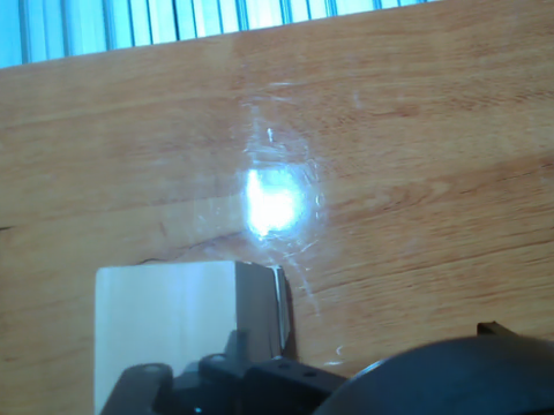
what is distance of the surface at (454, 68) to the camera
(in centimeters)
Approximately 51.6cm.

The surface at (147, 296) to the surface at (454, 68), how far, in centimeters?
Approximately 41.6cm.

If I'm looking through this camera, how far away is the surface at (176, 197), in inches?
Approximately 20.2in.

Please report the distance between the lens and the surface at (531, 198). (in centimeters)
Approximately 49.6cm.

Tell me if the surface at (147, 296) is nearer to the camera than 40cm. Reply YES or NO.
YES.

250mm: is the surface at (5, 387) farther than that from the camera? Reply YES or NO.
YES.

